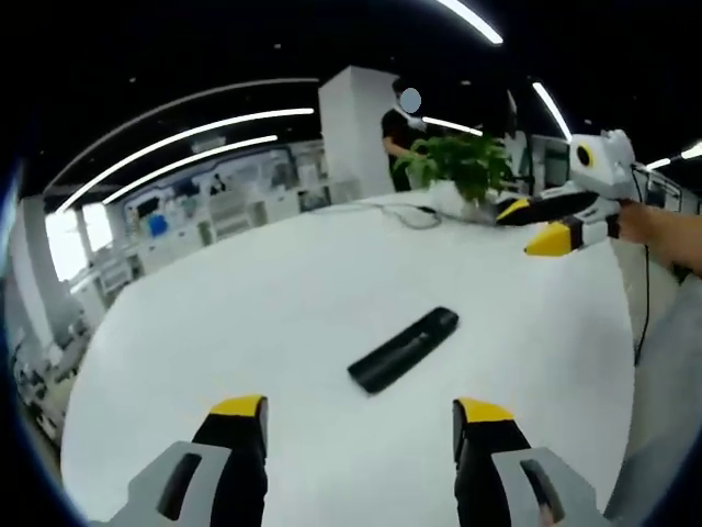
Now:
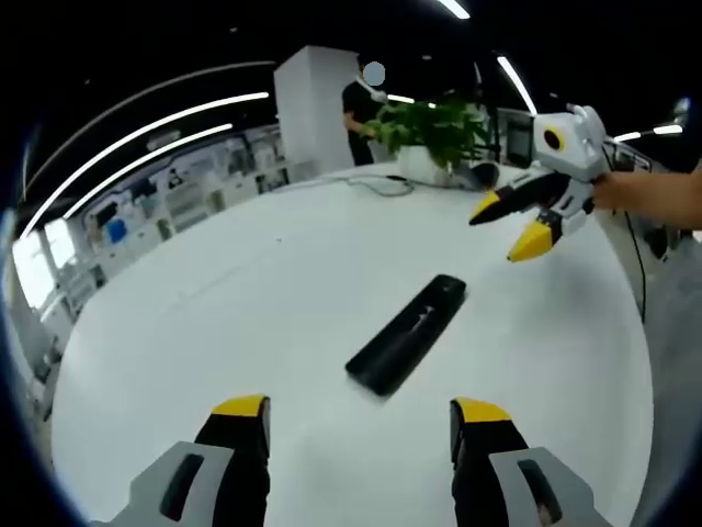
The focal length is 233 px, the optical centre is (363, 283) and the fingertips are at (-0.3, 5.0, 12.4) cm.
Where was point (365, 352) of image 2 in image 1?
[366, 360]
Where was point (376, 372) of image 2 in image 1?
[373, 377]
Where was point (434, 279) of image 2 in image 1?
[434, 310]
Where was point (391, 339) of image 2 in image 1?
[388, 353]
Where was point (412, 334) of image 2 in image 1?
[405, 351]
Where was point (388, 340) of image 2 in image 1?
[386, 353]
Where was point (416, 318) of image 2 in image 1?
[409, 340]
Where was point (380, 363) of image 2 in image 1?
[377, 371]
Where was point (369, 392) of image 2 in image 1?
[363, 391]
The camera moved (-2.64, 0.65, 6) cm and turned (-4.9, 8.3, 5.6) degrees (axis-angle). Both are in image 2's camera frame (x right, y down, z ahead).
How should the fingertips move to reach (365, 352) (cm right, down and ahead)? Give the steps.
In image 1: (366, 360)
Lens distortion: small
Without the rotation = (366, 360) rotated by (4.9, -8.3, -5.6) degrees = (339, 340)
Shift in x = 339 - 365 = -26 px
Pixels from centre = 339 - 363 = -24 px
Depth = (focal length × move right - pixels from centre × move ahead) / shift = (233 × (-2.64) - (-24) × 6) / (-26) = (-615.12 - (-144)) / (-26) = -471.12 / (-26) = 18.1 cm
Right of the camera ≈ 0.2 cm
Down from the camera ≈ 5.6 cm
Offset = (right, down, depth) - fingertips = (0.2, 5.6, 18.1) - (-0.3, 5.0, 12.4) = (0.5, 0.6, 5.7) cm
If I closed now, would that point be between the fingertips? no
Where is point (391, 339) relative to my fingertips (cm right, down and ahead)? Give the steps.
In image 1: (388, 353)
Lens distortion: small
Without the rotation = (388, 353) rotated by (4.9, -8.3, -5.6) degrees = (360, 330)
Shift in x = 360 - 391 = -31 px
Pixels from centre = 360 - 363 = -3 px
Depth = (focal length × move right - pixels from centre × move ahead) / shift = (233 × (-2.64) - (-3) × 6) / (-31) = (-615.12 - (-18)) / (-31) = -597.12 / (-31) = 19.3 cm
Right of the camera ≈ 2.3 cm
Down from the camera ≈ 4.8 cm
Offset = (right, down, depth) - fingertips = (2.3, 4.8, 19.3) - (-0.3, 5.0, 12.4) = (2.6, -0.2, 6.9) cm
If I closed now, would that point be between the fingertips? no
